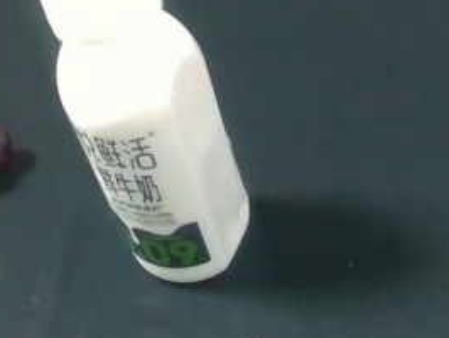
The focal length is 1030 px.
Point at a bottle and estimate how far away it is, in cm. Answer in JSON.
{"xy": [135, 85], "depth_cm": 38.2}
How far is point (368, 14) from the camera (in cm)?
58.6
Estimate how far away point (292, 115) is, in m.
0.537
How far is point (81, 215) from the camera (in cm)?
50.7
